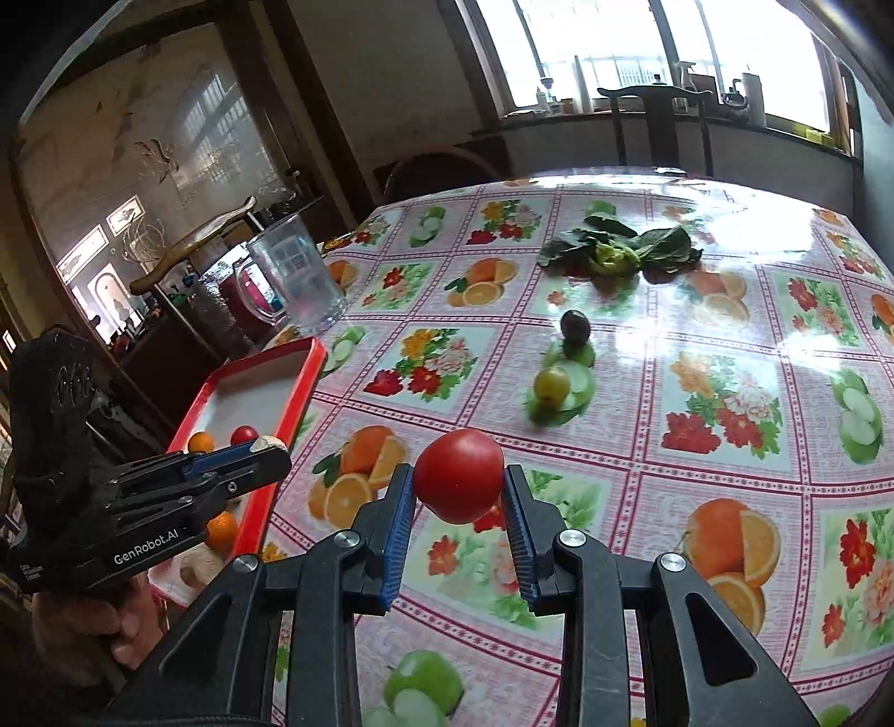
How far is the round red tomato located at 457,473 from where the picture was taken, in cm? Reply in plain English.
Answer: I'd say 10.6 centimetres.
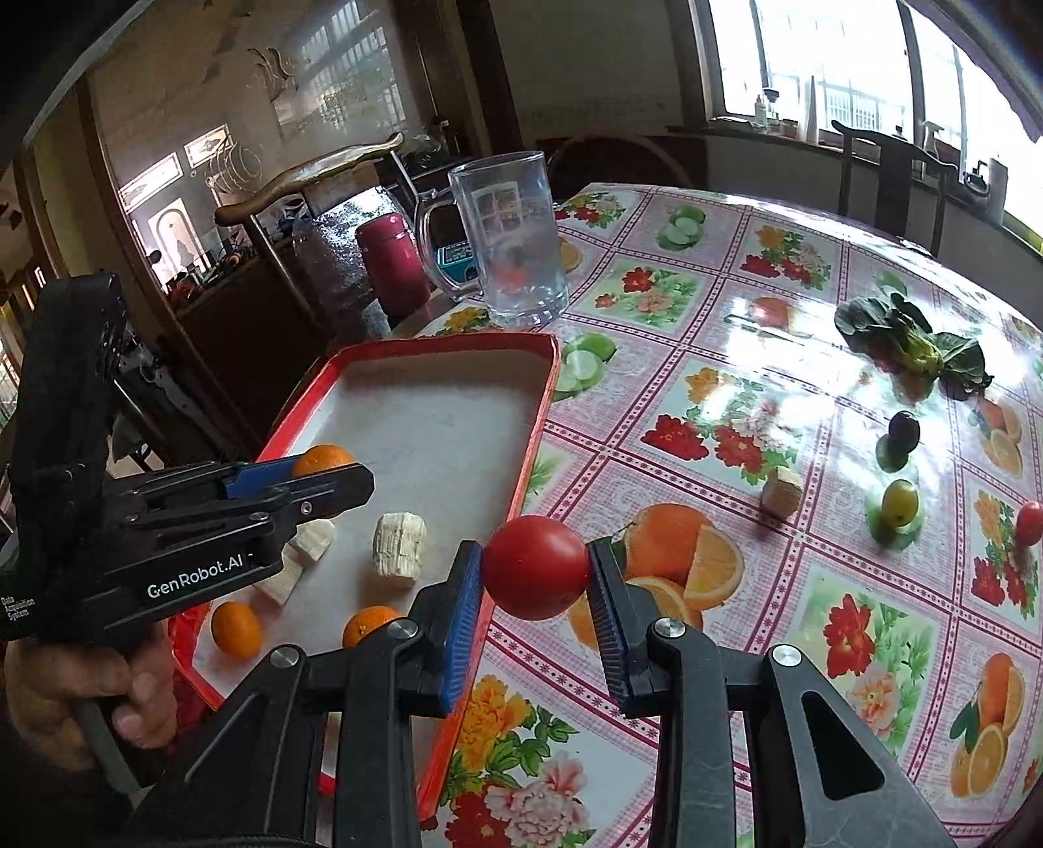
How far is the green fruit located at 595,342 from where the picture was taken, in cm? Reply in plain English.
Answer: I'd say 31.5 centimetres.
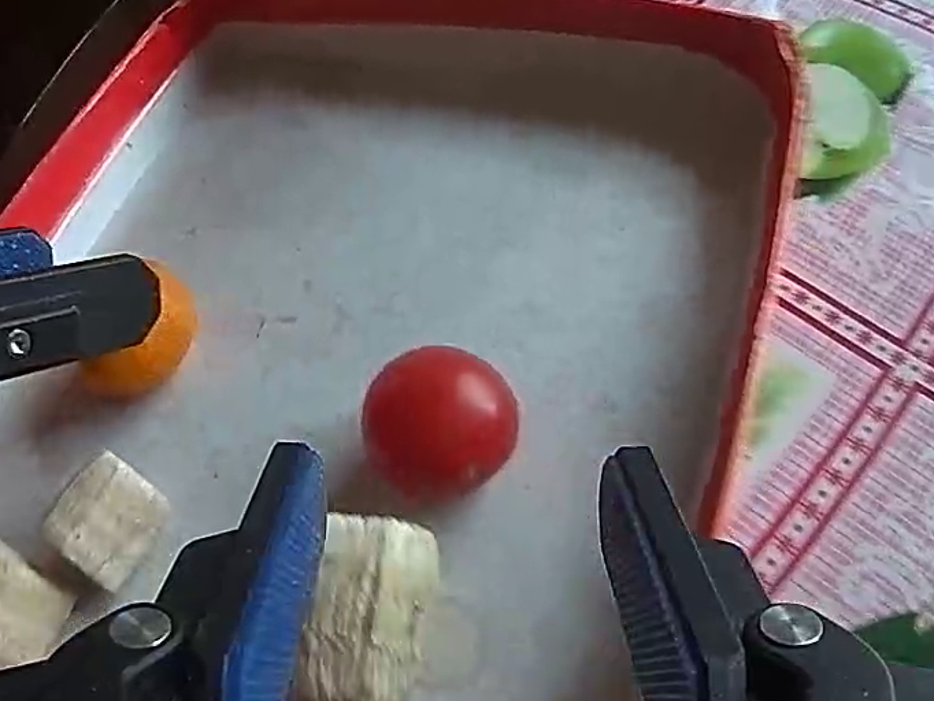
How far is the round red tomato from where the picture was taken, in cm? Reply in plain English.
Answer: I'd say 16.3 centimetres.
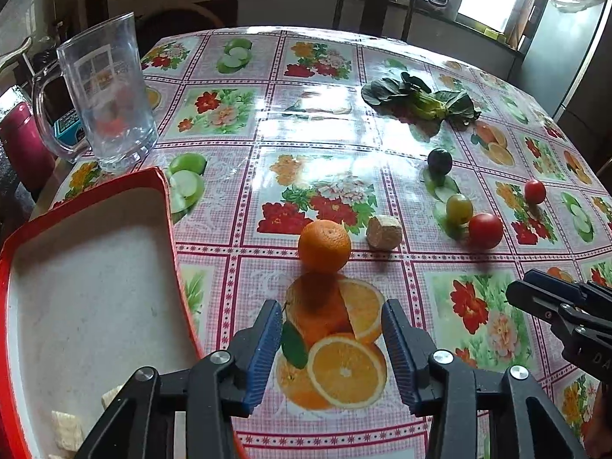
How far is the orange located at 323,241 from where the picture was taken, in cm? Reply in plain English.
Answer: I'd say 16.0 centimetres.
